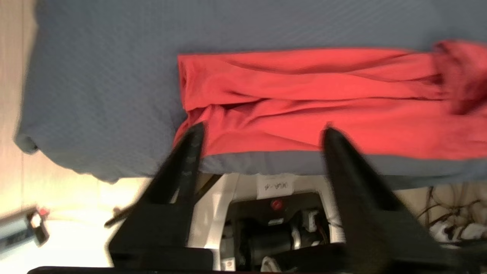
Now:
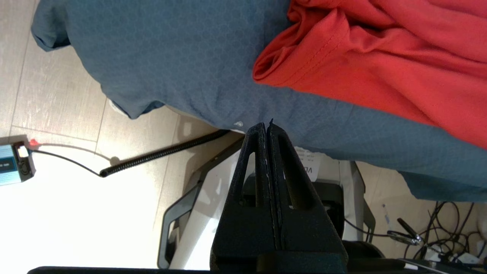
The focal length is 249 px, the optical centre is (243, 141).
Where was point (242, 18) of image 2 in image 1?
[154, 117]
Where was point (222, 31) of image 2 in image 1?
[142, 130]
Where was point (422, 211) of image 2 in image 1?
[417, 192]
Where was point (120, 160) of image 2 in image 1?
[120, 209]
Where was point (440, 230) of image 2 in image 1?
[438, 207]
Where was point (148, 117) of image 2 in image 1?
hidden
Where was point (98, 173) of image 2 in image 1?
[103, 225]
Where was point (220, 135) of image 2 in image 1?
hidden
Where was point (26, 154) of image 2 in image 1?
[39, 224]
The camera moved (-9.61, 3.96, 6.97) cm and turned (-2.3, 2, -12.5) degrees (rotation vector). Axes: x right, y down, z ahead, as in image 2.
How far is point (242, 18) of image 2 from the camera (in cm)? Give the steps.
Same point in image 1: (154, 117)
Lens distortion: small
Corrected for the turn = (154, 117) rotated by (2.3, -2, 12.5) degrees = (152, 87)
Parallax in x = 152 - 242 = -90 px
Pixels from centre = 152 - 243 = -91 px
Depth = (focal length * move right - pixels from centre * move ahead) / parallax = (249 * (-9.61) - (-91) * 6.97) / (-90) = (-2392.89 - (-634.27)) / (-90) = -1758.62 / (-90) = 19.5 cm
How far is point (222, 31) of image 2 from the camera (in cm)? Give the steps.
Same point in image 1: (142, 130)
Lens distortion: small
Corrected for the turn = (142, 130) rotated by (2.3, -2, 12.5) degrees = (137, 97)
Parallax in x = 137 - 222 = -85 px
Pixels from centre = 137 - 243 = -106 px
Depth = (focal length * move right - pixels from centre * move ahead) / parallax = (249 * (-9.61) - (-106) * 6.97) / (-85) = (-2392.89 - (-738.82)) / (-85) = -1654.07 / (-85) = 19.5 cm
